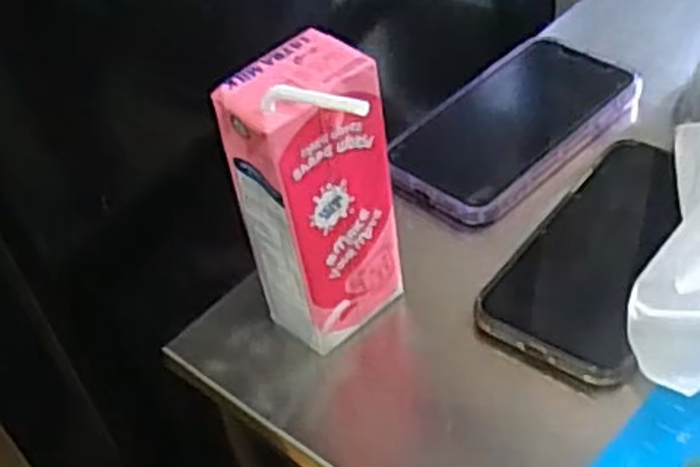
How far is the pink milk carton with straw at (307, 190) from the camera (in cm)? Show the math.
Edge pixels: (285, 41), (355, 334)
Actual size: about 12.9 cm
Size in pixels = sqrt((355 - 285)^2 + (334 - 41)^2) = 301 px
Focal length: about 890 px
Distance = focal length * actual size / size in pixels = 890 * 12.9 / 301 = 38.1 cm
